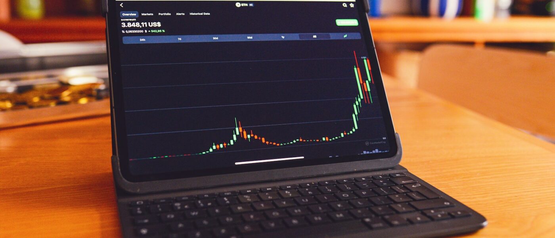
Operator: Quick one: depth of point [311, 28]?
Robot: 67.7 cm
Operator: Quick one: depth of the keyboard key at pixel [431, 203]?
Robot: 55.7 cm
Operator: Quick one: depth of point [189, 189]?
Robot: 57.4 cm
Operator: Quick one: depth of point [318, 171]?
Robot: 61.2 cm
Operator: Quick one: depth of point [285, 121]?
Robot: 63.3 cm
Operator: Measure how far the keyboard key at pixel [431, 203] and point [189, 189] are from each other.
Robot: 19.2 cm
